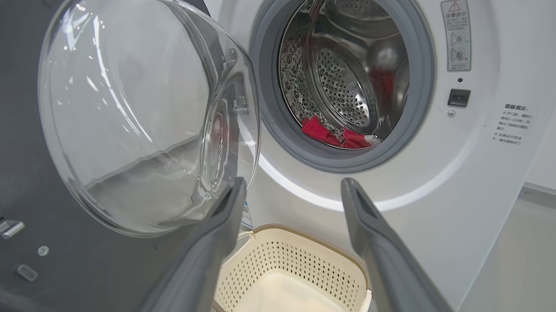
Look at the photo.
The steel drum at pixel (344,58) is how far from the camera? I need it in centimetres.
70 cm.
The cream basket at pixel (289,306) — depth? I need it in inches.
20 in.
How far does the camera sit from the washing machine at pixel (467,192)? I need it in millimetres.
309 mm.
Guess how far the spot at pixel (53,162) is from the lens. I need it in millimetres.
167 mm.
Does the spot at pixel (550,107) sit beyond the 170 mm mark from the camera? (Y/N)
Y.
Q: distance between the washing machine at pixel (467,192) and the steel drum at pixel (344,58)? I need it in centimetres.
51 cm.
